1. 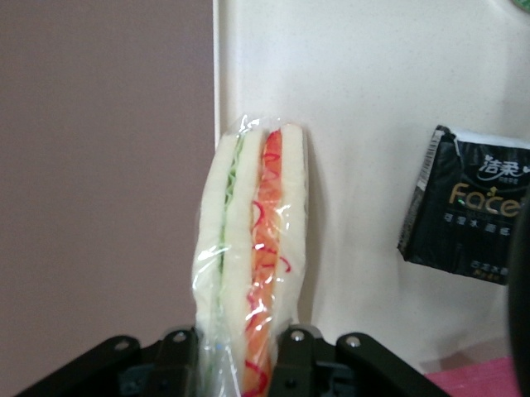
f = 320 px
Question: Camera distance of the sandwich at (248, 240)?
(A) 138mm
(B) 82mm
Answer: (A) 138mm

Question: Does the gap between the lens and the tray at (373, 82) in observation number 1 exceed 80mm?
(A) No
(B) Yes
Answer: (B) Yes

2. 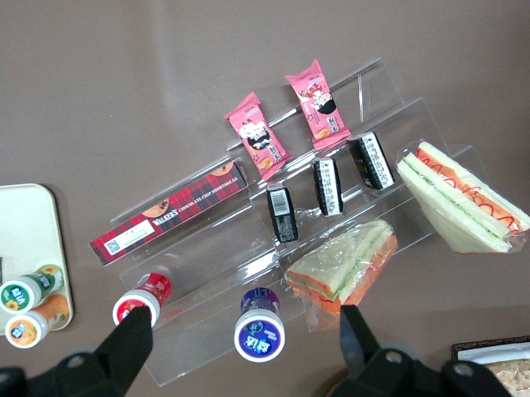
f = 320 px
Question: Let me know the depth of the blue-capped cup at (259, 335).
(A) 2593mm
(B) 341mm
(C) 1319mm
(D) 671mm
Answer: (B) 341mm

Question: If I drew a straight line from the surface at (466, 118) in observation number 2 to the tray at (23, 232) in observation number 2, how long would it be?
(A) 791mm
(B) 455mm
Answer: (A) 791mm

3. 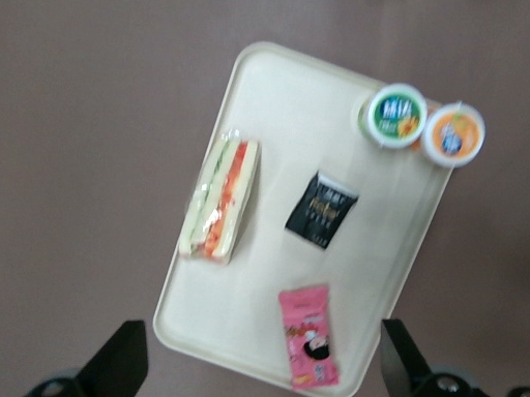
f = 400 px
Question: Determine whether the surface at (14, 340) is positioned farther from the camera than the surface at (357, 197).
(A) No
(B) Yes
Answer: (B) Yes

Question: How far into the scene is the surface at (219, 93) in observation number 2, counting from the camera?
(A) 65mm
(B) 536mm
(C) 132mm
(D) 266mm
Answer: (B) 536mm

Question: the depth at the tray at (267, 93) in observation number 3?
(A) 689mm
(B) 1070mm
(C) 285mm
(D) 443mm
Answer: (D) 443mm

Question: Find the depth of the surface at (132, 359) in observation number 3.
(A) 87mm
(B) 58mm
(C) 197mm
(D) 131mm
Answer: (D) 131mm

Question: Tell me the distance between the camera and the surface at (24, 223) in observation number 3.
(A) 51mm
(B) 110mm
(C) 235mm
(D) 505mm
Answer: (D) 505mm

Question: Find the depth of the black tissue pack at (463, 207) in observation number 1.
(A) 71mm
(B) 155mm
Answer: (B) 155mm

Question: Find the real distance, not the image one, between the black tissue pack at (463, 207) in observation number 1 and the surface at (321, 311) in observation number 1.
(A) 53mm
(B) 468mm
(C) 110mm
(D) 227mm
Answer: (C) 110mm

